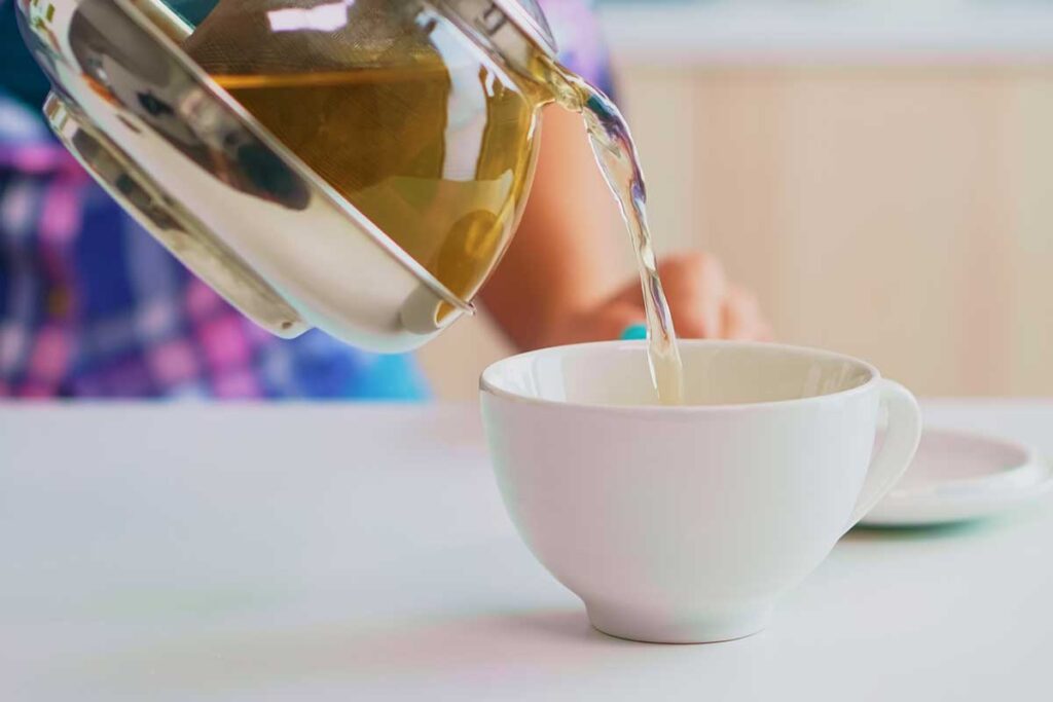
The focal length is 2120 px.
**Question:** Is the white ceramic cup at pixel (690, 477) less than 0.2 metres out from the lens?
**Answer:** no

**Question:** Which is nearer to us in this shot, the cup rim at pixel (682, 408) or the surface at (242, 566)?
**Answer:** the cup rim at pixel (682, 408)

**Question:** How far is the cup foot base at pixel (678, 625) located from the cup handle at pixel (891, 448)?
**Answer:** about 7.7 centimetres

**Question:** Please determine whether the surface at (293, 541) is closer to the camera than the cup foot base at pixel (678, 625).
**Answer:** no

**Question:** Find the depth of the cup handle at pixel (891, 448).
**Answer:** about 56.6 centimetres

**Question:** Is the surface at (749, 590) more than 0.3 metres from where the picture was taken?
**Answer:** yes

